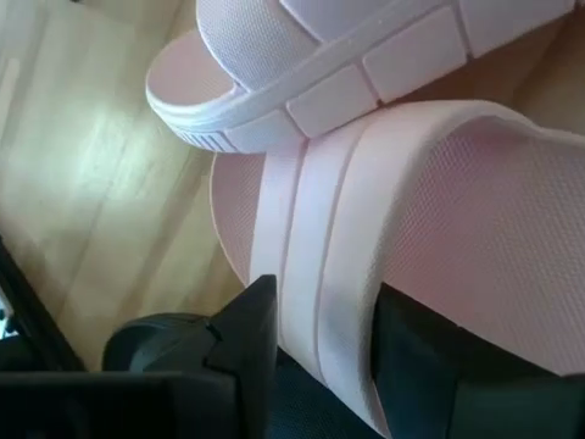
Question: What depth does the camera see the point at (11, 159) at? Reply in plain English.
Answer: About 13.9 inches.

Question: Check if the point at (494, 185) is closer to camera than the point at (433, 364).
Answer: no

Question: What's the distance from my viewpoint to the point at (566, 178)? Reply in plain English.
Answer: About 5.5 inches from the camera.

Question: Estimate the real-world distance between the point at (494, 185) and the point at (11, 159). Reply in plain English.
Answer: Around 15.4 inches, point to point.

